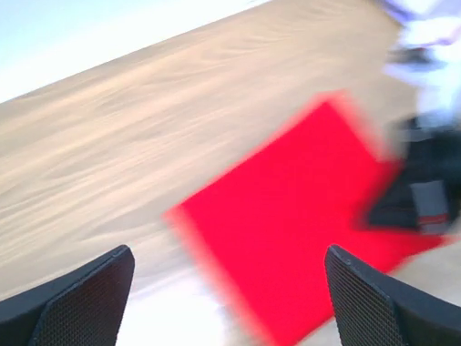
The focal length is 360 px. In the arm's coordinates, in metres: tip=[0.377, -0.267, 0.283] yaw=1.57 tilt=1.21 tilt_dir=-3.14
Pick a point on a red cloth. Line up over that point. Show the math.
Red cloth: at (262, 226)
Spot straight below the gripper: (239, 301)
Gap right in the image ≈ 0.025 m
Gap up in the image ≈ 0.079 m
Image right, in the arm's axes = (cos(yaw), sin(yaw)) = (cos(1.57), sin(1.57)) = (0.001, 1.000)
Image up, in the arm's axes = (-sin(yaw), cos(yaw)) = (-1.000, 0.001)
Move = gap right · image right + gap up · image up = 0.025 · (0.001, 1.000) + 0.079 · (-1.000, 0.001) = (-0.079, 0.025) m
New position = tip + move = (0.377, -0.267) + (-0.079, 0.025) = (0.298, -0.242) m
Distance to move = √((-0.079)² + 0.025²) = 0.083 m
Lined up already (within 0.02 m)? 0.083 ≥ 0.02, so no
